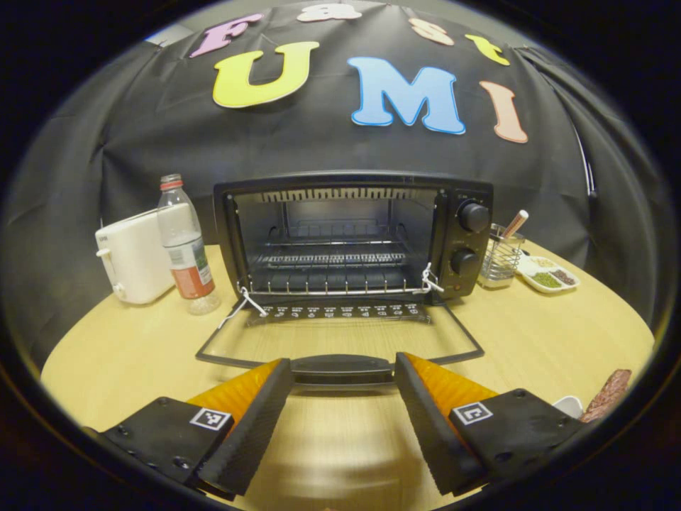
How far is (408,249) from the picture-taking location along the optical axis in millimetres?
374

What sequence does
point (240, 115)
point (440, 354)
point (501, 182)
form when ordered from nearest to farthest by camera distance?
point (440, 354) → point (240, 115) → point (501, 182)

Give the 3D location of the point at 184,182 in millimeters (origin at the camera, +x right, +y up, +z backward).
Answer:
(-488, 266, -555)

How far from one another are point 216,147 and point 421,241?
0.63 m

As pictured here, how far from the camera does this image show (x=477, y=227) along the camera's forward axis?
24.3cm

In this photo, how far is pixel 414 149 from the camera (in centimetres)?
55.6

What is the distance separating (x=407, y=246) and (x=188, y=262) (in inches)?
13.91

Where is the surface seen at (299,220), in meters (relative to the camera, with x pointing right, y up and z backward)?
(-0.090, 0.088, -0.491)

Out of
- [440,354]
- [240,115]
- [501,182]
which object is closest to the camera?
[440,354]

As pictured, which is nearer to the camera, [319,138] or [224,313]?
[224,313]

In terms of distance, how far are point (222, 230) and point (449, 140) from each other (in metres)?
0.66

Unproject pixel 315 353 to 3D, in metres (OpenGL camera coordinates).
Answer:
(-0.028, -0.127, -0.238)

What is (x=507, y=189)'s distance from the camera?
592 mm

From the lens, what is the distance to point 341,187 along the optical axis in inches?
9.35

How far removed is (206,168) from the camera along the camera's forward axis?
0.55 meters

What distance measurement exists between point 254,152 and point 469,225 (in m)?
0.58

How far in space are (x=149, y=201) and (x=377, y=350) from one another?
845 mm

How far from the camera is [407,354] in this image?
0.14 meters

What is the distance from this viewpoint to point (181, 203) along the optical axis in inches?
9.89

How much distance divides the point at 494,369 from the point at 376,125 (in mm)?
659

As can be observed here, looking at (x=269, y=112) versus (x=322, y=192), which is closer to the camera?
(x=322, y=192)

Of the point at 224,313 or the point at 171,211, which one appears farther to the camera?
the point at 224,313

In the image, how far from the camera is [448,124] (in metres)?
0.52
